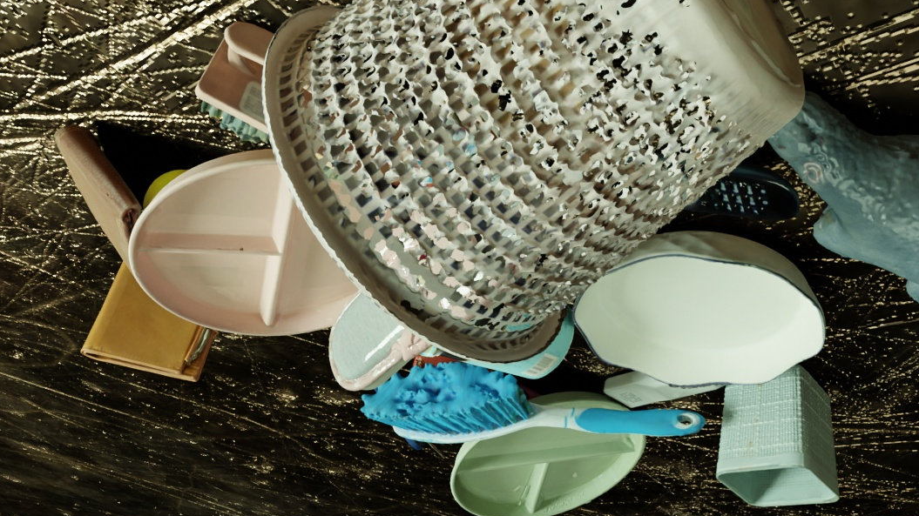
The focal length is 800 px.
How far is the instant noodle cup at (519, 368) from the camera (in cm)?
69.7
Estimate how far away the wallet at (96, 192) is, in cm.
66.8
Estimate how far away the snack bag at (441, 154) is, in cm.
57.9
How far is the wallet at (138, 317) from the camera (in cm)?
75.2
